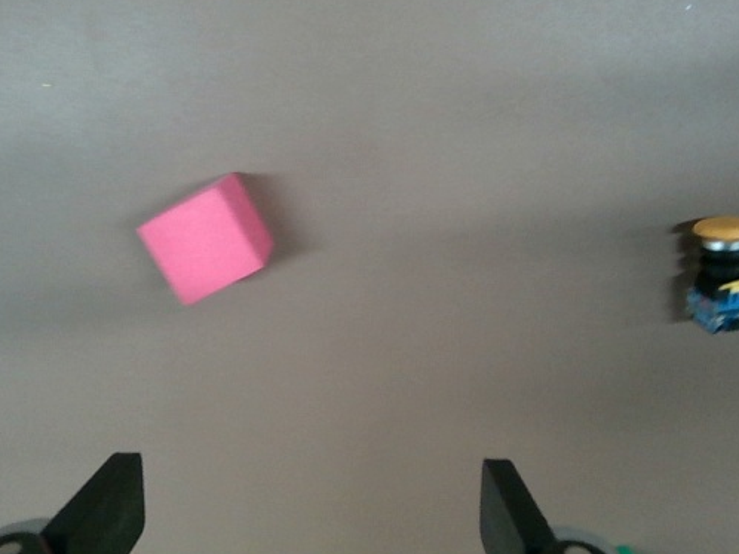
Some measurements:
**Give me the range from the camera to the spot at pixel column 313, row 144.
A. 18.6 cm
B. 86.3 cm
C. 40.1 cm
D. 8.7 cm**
C.

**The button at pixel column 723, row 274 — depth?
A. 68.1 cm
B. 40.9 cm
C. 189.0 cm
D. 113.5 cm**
B.

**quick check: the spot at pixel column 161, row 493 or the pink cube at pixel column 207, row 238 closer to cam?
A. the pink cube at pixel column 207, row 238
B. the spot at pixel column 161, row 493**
A.

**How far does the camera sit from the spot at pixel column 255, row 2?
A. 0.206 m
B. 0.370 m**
B.

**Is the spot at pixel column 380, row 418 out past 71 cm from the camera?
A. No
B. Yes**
A.

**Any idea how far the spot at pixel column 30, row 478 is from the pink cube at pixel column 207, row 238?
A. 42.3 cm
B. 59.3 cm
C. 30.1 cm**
C.

